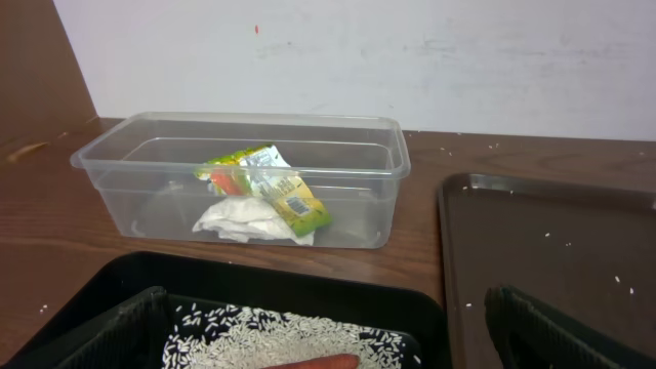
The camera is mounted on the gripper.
Tell me how far into the scene the surface at (x=165, y=283) sits, measured from the camera.
A. 0.29 m
B. 1.61 m
C. 0.91 m
D. 0.52 m
=> A.
Range to the surface at (x=226, y=241)?
A. 0.36 m
B. 0.60 m
C. 1.02 m
D. 0.21 m
=> A.
Any idea how far the surface at (x=562, y=45) is from the surface at (x=165, y=283)?
A. 0.63 m
B. 0.31 m
=> A.
